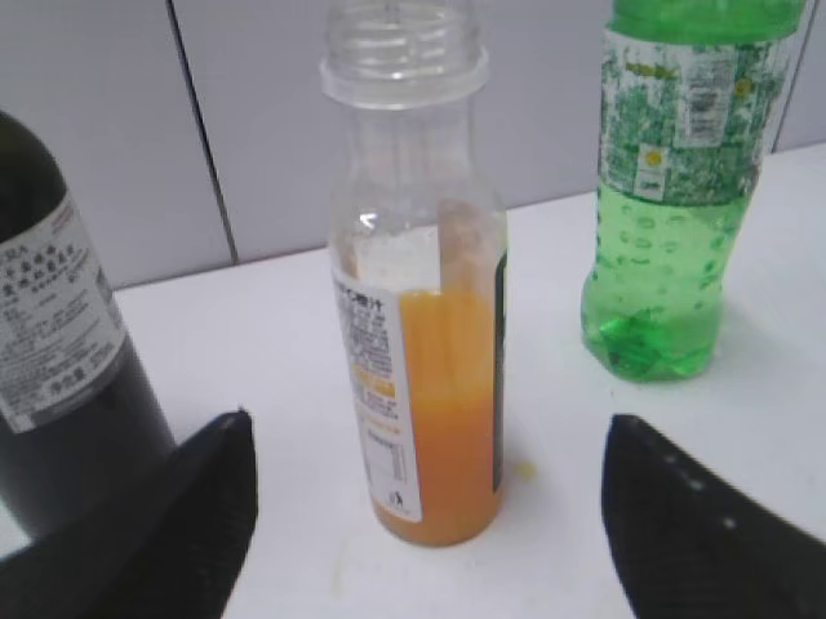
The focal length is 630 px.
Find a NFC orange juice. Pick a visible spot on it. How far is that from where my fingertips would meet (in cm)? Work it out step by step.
Where the fingertips would meet: at (425, 454), depth ~ 12.0 cm
NFC orange juice: at (421, 324), depth ~ 17.2 cm
Forward = object depth - fingertip depth = 17.2 - 12.0 = 5.2 cm
Right of the fingertips ~ 0.0 cm
Down from the fingertips ~ -2.2 cm
Total distance = sqrt(forward**2 + right**2 + down**2) = sqrt(5.2**2 + 0.0**2 + (-2.2)**2) = 5.6 cm
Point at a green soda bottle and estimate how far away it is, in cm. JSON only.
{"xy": [678, 192], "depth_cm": 23.4}
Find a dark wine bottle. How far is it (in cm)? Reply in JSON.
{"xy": [58, 373], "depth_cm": 18.5}
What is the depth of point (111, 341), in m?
0.201
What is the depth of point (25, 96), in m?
0.312
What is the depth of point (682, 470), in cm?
9.5
